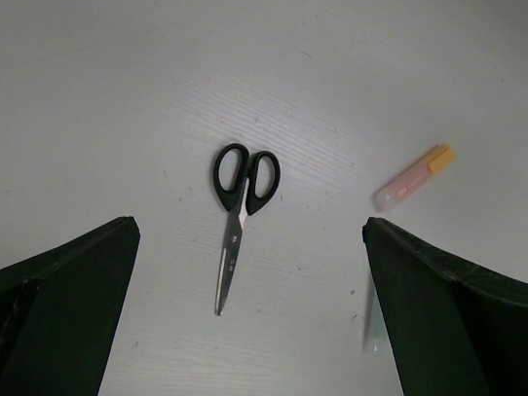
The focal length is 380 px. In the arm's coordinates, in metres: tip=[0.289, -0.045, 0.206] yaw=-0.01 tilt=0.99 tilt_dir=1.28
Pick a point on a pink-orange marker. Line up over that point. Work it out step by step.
Pink-orange marker: at (441, 156)
Where the gripper would land: (172, 211)
Error right in the image ~ 0.299 m
Error up in the image ~ 0.057 m
Image right, in the arm's axes = (cos(yaw), sin(yaw)) = (cos(-0.01), sin(-0.01)) = (1.000, -0.010)
Image up, in the arm's axes = (-sin(yaw), cos(yaw)) = (0.010, 1.000)
Move = error right * image right + error up * image up = 0.299 * (1.000, -0.010) + 0.057 * (0.010, 1.000) = (0.300, 0.054) m
Goal = tip + move = (0.289, -0.045) + (0.300, 0.054) = (0.589, 0.009) m
Distance to move = sqrt(0.300**2 + 0.054**2) = 0.305 m
Lined up already (within 0.02 m)? 0.305 >= 0.02, so no
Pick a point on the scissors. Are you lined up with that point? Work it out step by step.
Scissors: at (240, 199)
Where the gripper would land: (172, 211)
Error right in the image ~ 0.060 m
Error up in the image ~ 0.010 m
Image right, in the arm's axes = (cos(yaw), sin(yaw)) = (cos(-0.01), sin(-0.01)) = (1.000, -0.010)
Image up, in the arm's axes = (-sin(yaw), cos(yaw)) = (0.010, 1.000)
Move = error right * image right + error up * image up = 0.060 * (1.000, -0.010) + 0.010 * (0.010, 1.000) = (0.060, 0.009) m
Goal = tip + move = (0.289, -0.045) + (0.060, 0.009) = (0.349, -0.036) m
Distance to move = sqrt(0.060**2 + 0.009**2) = 0.061 m
Lined up (within 0.02 m)? 0.061 >= 0.02, so no
